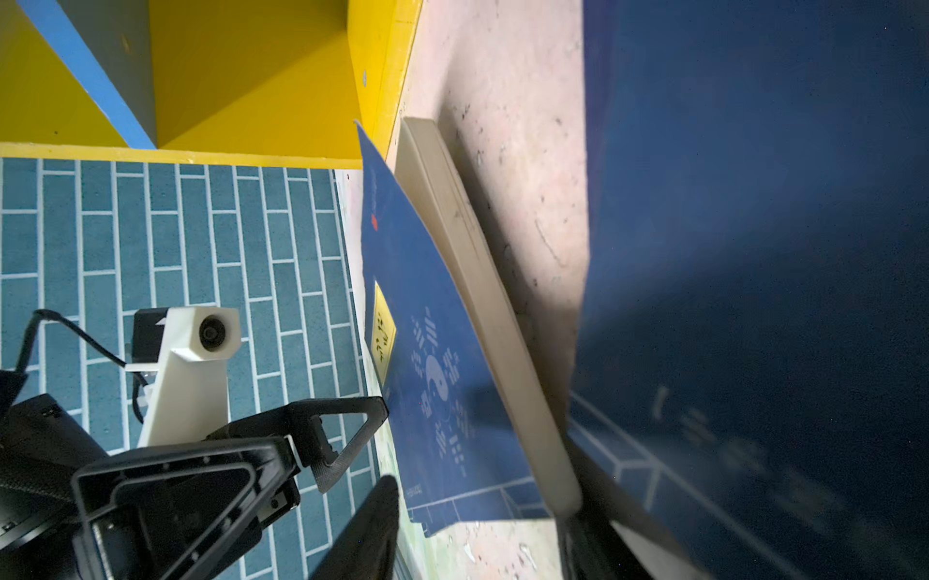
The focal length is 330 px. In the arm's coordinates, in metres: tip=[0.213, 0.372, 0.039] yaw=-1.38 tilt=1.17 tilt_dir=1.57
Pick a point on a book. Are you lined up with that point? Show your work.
Book: at (482, 456)
Where the gripper would land if it went straight down: (493, 481)
Offset right in the image ≈ -0.006 m
Offset up in the image ≈ 0.003 m
Image right, in the arm's axes = (cos(yaw), sin(yaw)) = (cos(-1.38), sin(-1.38)) = (0.190, -0.982)
Image up, in the arm's axes = (-sin(yaw), cos(yaw)) = (0.982, 0.190)
Move = offset right * image right + offset up * image up = -0.006 * (0.190, -0.982) + 0.003 * (0.982, 0.190) = (0.002, 0.006) m
Goal = tip + move = (0.213, 0.372) + (0.002, 0.006) = (0.215, 0.378) m
Distance to move = sqrt(0.002^2 + 0.006^2) = 0.006 m
Lined up (within 0.02 m)? 0.006 < 0.02, so yes
